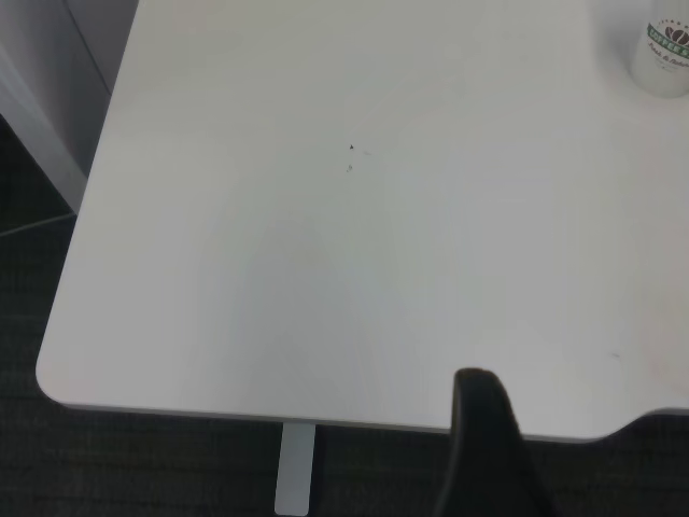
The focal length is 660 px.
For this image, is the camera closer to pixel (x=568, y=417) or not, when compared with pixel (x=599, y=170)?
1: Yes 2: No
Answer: 1
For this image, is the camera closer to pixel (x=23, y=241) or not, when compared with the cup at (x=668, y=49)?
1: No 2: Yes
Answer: 1
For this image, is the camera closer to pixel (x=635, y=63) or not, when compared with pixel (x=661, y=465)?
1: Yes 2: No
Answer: 1
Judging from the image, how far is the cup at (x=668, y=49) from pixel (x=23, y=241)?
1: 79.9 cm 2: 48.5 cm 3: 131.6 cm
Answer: 3
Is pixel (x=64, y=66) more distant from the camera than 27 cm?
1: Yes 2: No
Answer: 1
